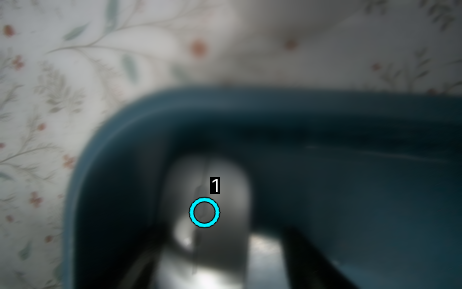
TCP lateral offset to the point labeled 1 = 1 centimeter left
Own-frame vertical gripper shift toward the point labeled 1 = up
